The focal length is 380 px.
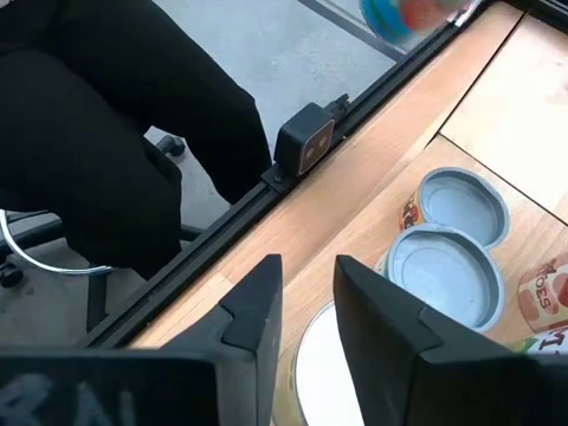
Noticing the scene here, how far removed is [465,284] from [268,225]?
0.540ft

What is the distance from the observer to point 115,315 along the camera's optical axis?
26.9cm

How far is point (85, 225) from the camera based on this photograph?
50.1cm

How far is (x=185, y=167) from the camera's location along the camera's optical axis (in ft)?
4.067

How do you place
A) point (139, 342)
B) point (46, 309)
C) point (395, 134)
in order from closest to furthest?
point (139, 342), point (395, 134), point (46, 309)

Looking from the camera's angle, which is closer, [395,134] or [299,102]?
[395,134]

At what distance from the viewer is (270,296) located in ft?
0.257

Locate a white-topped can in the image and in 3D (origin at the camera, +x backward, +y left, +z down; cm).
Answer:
[314, 373], at (-13.5, -1.1, 5.7)

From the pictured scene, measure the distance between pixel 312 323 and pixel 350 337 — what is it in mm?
58

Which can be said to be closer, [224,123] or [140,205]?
[140,205]

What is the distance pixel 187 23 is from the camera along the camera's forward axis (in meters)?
1.605

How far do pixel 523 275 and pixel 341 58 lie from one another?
1513 mm

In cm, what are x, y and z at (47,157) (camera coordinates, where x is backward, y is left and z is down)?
(-48.1, 30.7, -7.2)

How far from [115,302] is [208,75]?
0.688 m

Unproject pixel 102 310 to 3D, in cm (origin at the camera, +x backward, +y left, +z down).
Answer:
(-98.2, 47.8, 25.6)

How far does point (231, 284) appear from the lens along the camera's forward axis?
0.295 m

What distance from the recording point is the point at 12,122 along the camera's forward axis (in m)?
0.475

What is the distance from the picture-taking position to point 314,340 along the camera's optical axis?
0.142 m
